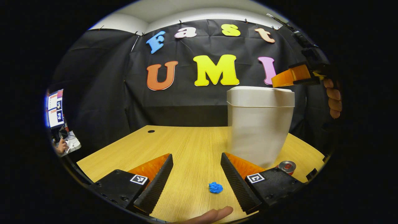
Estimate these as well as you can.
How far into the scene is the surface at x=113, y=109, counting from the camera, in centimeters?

61.2 cm

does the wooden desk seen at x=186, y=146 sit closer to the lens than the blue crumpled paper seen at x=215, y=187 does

nope

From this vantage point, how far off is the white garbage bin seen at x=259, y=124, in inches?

8.1 in

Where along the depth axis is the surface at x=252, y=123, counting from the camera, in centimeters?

20.8 cm

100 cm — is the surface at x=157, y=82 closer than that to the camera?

yep

